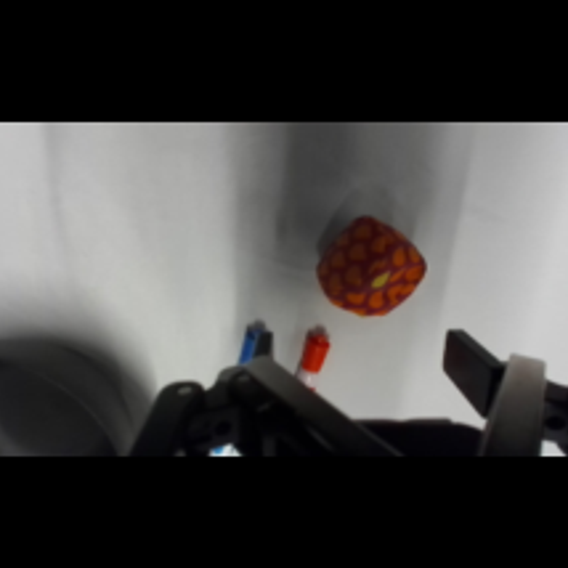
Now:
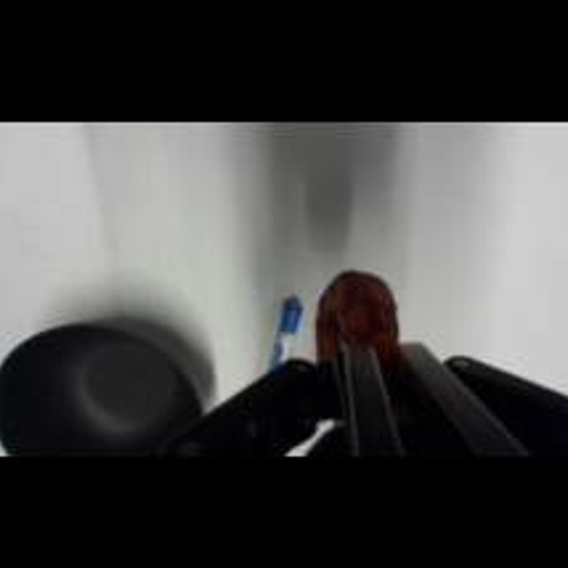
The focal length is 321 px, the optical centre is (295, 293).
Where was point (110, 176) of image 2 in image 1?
[25, 157]
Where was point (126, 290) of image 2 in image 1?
[47, 304]
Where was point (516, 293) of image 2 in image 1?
[532, 336]
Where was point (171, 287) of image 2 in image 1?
[105, 304]
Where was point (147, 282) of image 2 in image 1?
[74, 296]
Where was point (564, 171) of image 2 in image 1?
out of view
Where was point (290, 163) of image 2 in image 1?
[263, 157]
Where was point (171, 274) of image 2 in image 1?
[105, 288]
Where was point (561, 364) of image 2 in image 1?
out of view
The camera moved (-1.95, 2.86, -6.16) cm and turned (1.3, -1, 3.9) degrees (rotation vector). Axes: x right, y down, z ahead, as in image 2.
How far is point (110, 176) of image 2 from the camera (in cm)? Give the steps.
Same point in image 1: (25, 157)
Lens distortion: small
Without the rotation = (25, 157) rotated by (-1.3, 1, -3.9) degrees = (29, 185)
Parallax in x = 29 - 110 = -81 px
Pixels from centre = 29 - 295 = -266 px
Depth = (focal length * move right - pixels from centre * move ahead) / parallax = (321 * (-1.95) - (-266) * (-6.16)) / (-81) = (-625.95 - 1638.56) / (-81) = -2264.51 / (-81) = 28.0 cm
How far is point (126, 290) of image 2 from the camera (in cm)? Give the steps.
Same point in image 1: (47, 304)
Lens distortion: small
Without the rotation = (47, 304) rotated by (-1.3, 1, -3.9) degrees = (57, 328)
Parallax in x = 57 - 126 = -69 px
Pixels from centre = 57 - 295 = -238 px
Depth = (focal length * move right - pixels from centre * move ahead) / parallax = (321 * (-1.95) - (-238) * (-6.16)) / (-69) = (-625.95 - 1466.08) / (-69) = -2092.03 / (-69) = 30.3 cm
